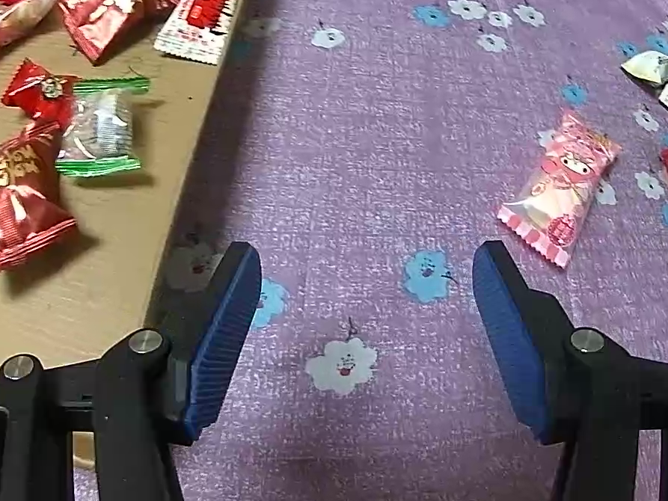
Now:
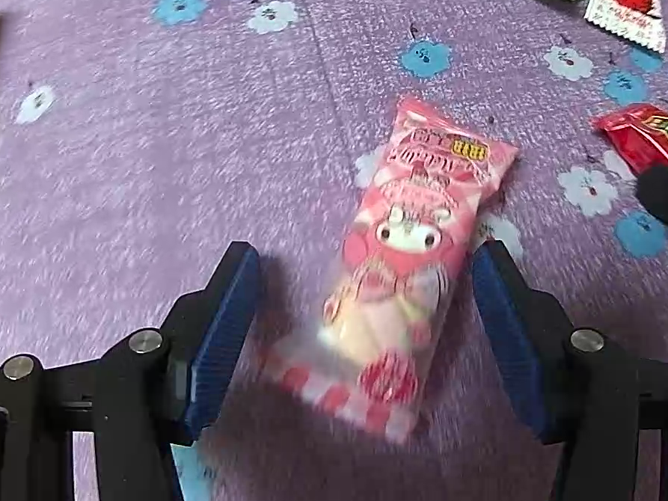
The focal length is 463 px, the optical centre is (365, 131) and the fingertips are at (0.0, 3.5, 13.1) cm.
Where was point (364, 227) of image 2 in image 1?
[553, 157]
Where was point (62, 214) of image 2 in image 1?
[359, 109]
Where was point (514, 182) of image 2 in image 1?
[614, 167]
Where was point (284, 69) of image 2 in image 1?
[501, 74]
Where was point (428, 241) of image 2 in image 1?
[584, 170]
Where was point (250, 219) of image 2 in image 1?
[485, 144]
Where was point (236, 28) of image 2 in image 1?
[471, 41]
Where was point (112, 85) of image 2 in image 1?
[391, 46]
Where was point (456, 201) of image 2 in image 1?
[596, 158]
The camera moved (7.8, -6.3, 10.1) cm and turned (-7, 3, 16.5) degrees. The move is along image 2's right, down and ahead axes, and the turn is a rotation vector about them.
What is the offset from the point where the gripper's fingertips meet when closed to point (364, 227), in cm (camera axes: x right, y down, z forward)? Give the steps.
Match in image 1: (553, 157)
Lens distortion: small
Corrected for the turn = (553, 157) rotated by (7, -3, -16.5) degrees = (519, 51)
Parallax in y = 51 - 227 = -176 px
Pixels from centre = 51 - 131 = -80 px
Depth = (focal length × move down - pixels from centre × move ahead) / parallax = (463 × (-6.3) - (-80) × 10.1) / (-176) = (-2916.9 - (-808)) / (-176) = -2108.9 / (-176) = 12.0 cm
Right of the camera = (x - centre x) × depth / focal length = (364 - 365) × 12.0 / 463 = 0.0 cm
Down from the camera = (y - centre y) × depth / focal length = (227 - 131) × 12.0 / 463 = 2.5 cm
Offset = (right, down, depth) - fingertips = (0.0, 2.5, 12.0) - (0.0, 3.5, 13.1) = (0.0, -1.0, -1.1) cm
Would the fingertips close on that exact spot? maybe
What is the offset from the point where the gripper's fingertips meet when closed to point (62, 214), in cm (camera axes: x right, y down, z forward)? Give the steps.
Match in image 1: (359, 109)
Lens distortion: too large to triangulate
Estimated depth ≈ 12.8 cm
Right of the camera ≈ -10.1 cm
Down from the camera ≈ 2.8 cm
Offset = (right, down, depth) - fingertips = (-10.1, 2.8, 12.8) - (0.0, 3.5, 13.1) = (-10.1, -0.7, -0.3) cm
Would the fingertips close on that exact spot? no
